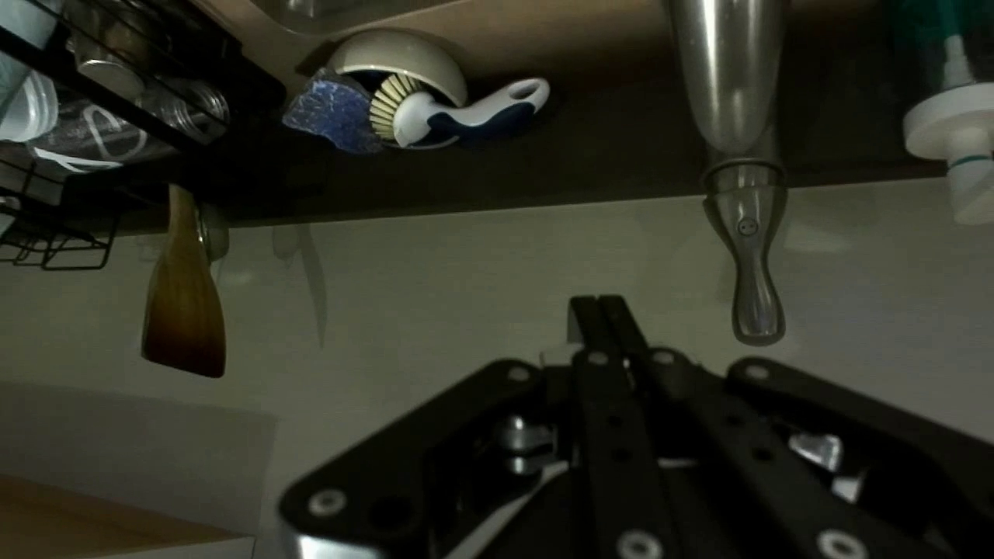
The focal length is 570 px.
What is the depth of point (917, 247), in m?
0.400
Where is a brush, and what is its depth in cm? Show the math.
Position in the image: (408, 113)
Edge pixels: (369, 109), (533, 114)
Size in the image = sqrt((533 - 369)^2 + (114 - 109)^2) = 164 px
Real size ≈ 14.2 cm
Distance from the camera = focal length * real size / size in the image = 570 * 14.2 / 164 = 49.4 cm
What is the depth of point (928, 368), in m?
0.376
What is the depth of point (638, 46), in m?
0.457
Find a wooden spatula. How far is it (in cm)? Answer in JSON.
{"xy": [184, 317], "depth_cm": 46.1}
